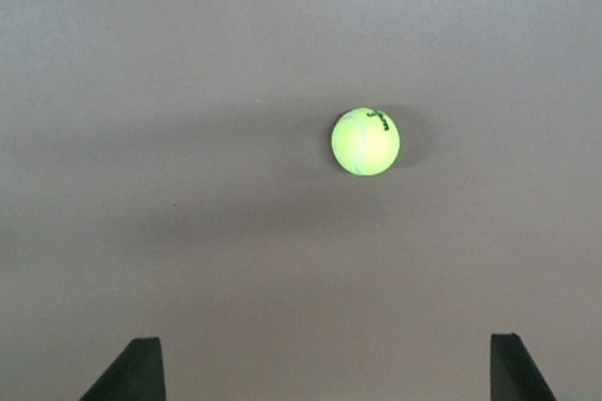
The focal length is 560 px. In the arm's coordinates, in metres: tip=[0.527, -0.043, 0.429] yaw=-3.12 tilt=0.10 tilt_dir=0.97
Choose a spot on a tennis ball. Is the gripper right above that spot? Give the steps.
Tennis ball: at (365, 134)
Going straight down, the gripper lands at: (370, 130)
Gap right in the image ≈ -0.005 m
Gap up in the image ≈ -0.004 m
Image right, in the arm's axes = (cos(yaw), sin(yaw)) = (cos(-3.12), sin(-3.12)) = (-1.000, -0.022)
Image up, in the arm's axes = (-sin(yaw), cos(yaw)) = (0.022, -1.000)
Move = gap right × image right + gap up × image up = -0.005 × (-1.000, -0.022) + (-0.004) × (0.022, -1.000) = (0.005, 0.004) m
Target = tip + move = (0.527, -0.043) + (0.005, 0.004) = (0.532, -0.039) m
Length of the move = √(0.005² + 0.004²) = 0.006 m
Lined up (within 0.02 m)? 0.006 < 0.02, so yes
